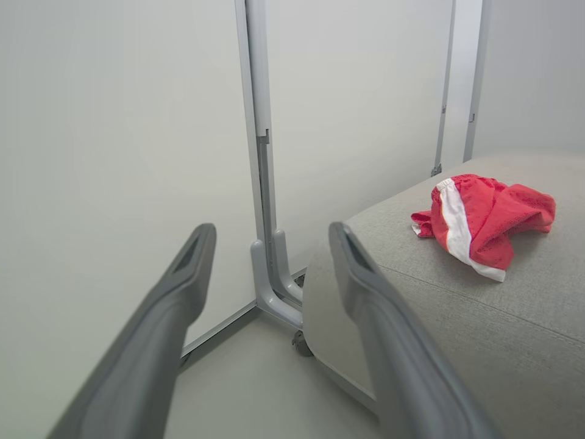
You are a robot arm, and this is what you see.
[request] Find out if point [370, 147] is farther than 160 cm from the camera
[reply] No.
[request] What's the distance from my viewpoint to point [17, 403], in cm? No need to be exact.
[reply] About 42 cm.
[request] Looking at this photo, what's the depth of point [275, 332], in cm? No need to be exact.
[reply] About 78 cm.
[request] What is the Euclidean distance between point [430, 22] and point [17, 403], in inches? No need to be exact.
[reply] About 63 in.
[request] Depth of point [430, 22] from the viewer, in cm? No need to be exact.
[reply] About 114 cm.
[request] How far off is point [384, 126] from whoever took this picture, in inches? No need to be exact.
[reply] About 42 in.
